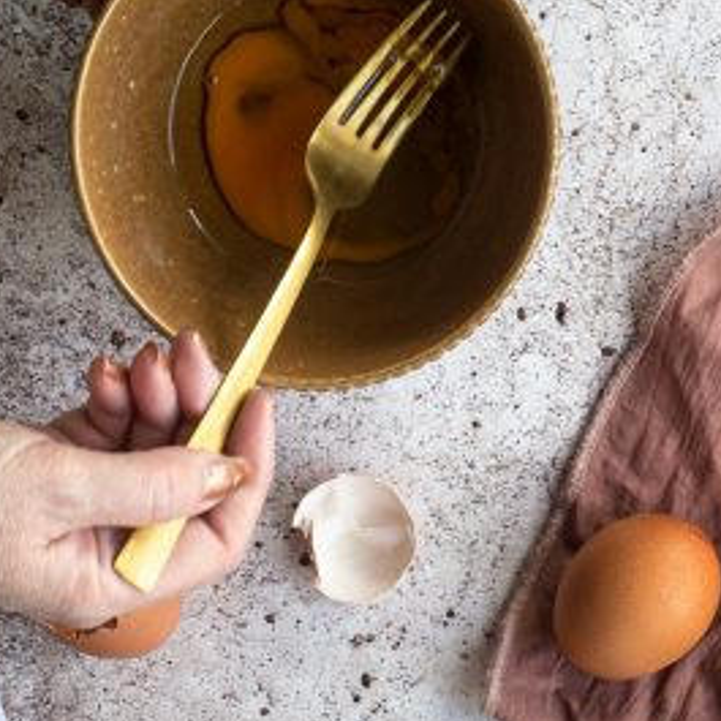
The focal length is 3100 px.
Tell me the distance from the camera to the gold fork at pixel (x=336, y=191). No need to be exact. 39 inches
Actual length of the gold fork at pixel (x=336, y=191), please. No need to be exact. 8 inches
